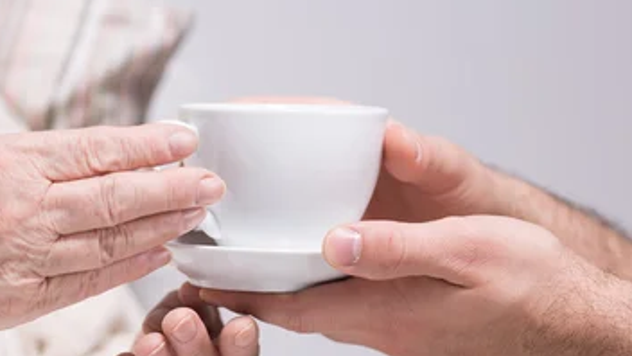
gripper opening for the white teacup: 9 centimetres
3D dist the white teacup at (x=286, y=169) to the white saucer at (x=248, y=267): 5 centimetres
